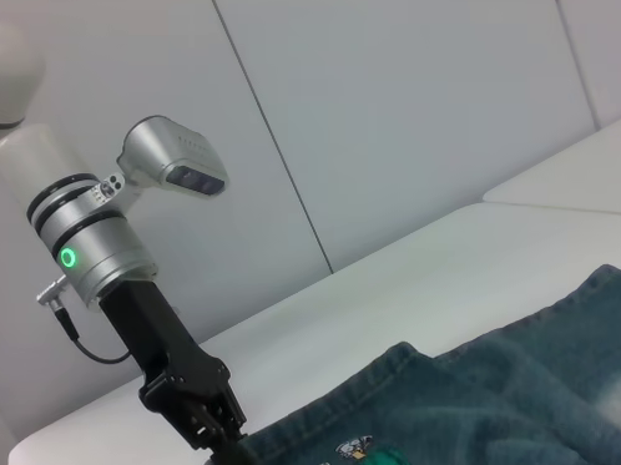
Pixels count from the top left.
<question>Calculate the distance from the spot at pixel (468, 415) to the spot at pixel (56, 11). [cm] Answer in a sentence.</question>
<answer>From the spot at pixel (468, 415) to the spot at pixel (56, 11) it is 57.7 cm.</answer>
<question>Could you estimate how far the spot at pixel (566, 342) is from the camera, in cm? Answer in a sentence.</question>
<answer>Measured from the camera, the spot at pixel (566, 342) is 50.8 cm away.</answer>
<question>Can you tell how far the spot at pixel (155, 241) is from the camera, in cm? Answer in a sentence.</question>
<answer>Measured from the camera, the spot at pixel (155, 241) is 81.6 cm away.</answer>
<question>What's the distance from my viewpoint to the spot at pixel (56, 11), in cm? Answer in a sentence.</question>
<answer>The camera sees the spot at pixel (56, 11) at a depth of 75.2 cm.</answer>
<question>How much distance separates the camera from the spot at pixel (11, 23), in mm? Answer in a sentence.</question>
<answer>From where the picture was taken, the spot at pixel (11, 23) is about 739 mm away.</answer>
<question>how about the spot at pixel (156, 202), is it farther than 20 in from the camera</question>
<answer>yes</answer>
